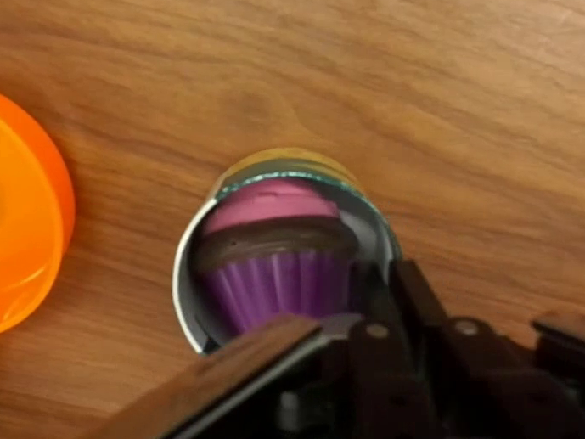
Which is nearer to the camera, would you say: the point at 483,312 or the cupcake near 278,261? Use a full sentence.
In the comparison between the point at 483,312 and the cupcake near 278,261, the closer to the camera is the cupcake near 278,261.
Let me know the depth of the point at 448,302. Report lengths in inches. Use a full sentence.
From the lens, the point at 448,302 is about 9.3 inches away.
Quick one: depth of the point at 467,329? Report lengths in inches. Use a full sentence.
The point at 467,329 appears at a camera distance of 5.0 inches.
